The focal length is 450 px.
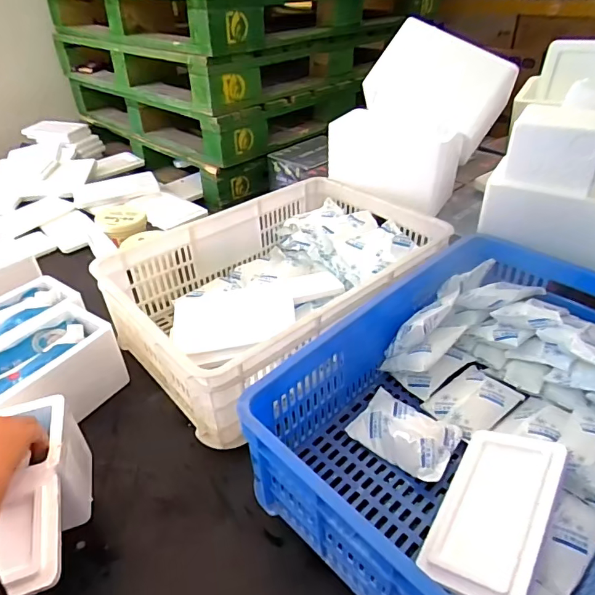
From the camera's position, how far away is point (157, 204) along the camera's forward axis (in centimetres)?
136.6

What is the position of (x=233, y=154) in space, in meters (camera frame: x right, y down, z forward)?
(-0.197, -0.439, 1.377)

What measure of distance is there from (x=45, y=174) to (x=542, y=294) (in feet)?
4.925

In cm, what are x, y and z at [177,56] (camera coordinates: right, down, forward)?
(-34.5, -69.5, 129.5)

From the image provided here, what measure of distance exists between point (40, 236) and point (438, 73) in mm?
1104

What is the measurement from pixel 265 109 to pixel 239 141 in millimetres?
131

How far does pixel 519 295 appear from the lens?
2.500 ft

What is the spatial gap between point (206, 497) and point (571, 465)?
503 mm

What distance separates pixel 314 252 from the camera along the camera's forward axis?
3.279ft

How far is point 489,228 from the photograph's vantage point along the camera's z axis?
0.872 m

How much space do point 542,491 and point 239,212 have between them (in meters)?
0.745

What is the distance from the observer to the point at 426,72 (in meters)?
1.007

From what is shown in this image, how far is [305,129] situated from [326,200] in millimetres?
686

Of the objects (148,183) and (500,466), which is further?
(148,183)

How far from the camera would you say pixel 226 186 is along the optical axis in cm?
143.8

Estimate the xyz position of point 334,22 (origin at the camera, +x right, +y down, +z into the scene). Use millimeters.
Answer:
(127, -936, 1529)

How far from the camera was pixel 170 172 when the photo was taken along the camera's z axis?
5.501 feet

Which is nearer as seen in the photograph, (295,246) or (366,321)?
(366,321)

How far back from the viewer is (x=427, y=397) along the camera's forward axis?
729 millimetres

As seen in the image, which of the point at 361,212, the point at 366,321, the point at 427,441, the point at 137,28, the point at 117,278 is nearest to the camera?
the point at 427,441

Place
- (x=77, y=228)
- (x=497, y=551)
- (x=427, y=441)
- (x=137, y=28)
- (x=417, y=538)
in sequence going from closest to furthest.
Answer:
(x=497, y=551) → (x=417, y=538) → (x=427, y=441) → (x=77, y=228) → (x=137, y=28)

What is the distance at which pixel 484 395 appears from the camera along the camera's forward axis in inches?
27.80

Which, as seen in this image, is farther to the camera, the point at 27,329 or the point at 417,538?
the point at 27,329
